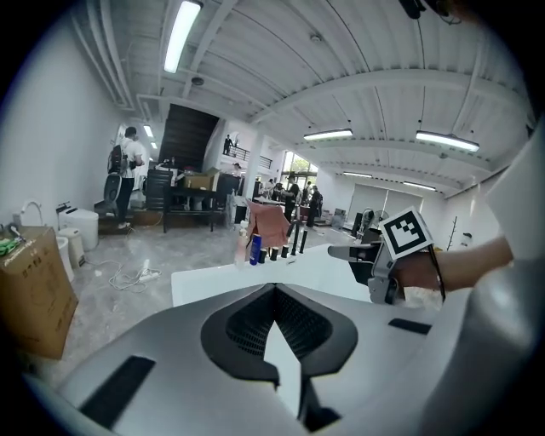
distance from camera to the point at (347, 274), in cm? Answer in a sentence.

The point at (347, 274) lies at roughly 111.0 centimeters from the camera.

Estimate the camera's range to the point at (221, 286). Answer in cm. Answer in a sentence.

Relative to the camera, the point at (221, 286) sits at a depth of 58.7 centimeters.

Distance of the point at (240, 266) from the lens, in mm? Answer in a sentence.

The distance from the camera to the point at (240, 266) is 656 millimeters.

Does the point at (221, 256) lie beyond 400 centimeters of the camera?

No.

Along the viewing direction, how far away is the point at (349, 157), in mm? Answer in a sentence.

The point at (349, 157) is at a depth of 3914 millimeters.

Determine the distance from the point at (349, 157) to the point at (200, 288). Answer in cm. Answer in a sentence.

In the real scene, the point at (349, 157) and the point at (200, 288) are separated by 520.6 centimeters, point to point.

